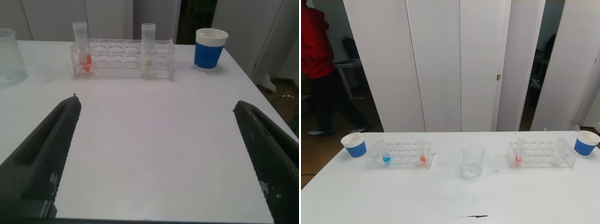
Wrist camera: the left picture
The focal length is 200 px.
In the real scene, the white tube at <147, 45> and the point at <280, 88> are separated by 176 centimetres, point to point.
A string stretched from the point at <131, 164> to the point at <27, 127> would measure 20 centimetres.
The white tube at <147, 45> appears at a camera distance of 46 centimetres.
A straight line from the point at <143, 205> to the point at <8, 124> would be 28 centimetres long.
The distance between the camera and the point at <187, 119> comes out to 38 centimetres.
